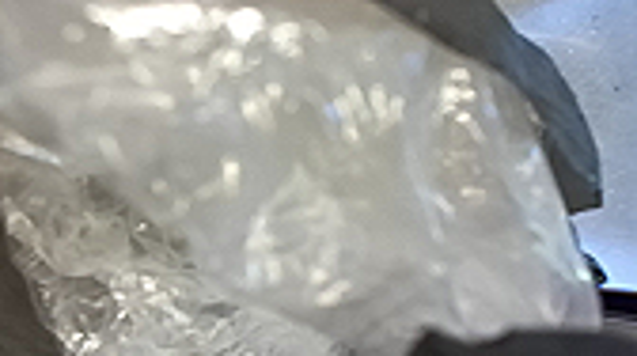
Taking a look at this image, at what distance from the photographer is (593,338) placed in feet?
0.308

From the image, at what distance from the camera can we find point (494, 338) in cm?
9.3
